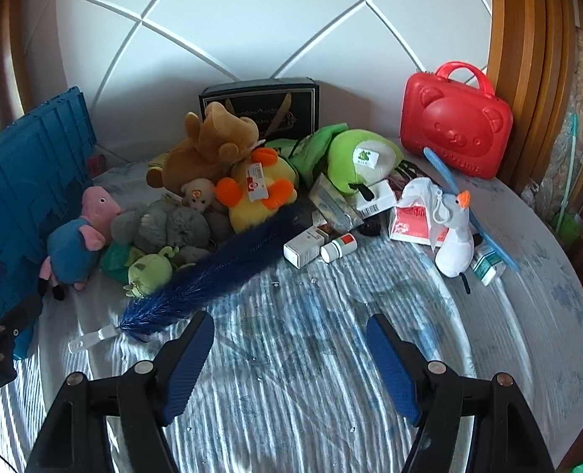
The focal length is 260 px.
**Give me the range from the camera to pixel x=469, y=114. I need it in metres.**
0.45 m

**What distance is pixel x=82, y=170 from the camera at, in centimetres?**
44 cm

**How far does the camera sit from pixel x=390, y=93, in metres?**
0.66 m

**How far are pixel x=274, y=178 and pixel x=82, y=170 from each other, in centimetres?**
47 cm

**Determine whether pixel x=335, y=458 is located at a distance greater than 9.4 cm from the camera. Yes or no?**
Yes

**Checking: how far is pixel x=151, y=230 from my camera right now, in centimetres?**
33 cm

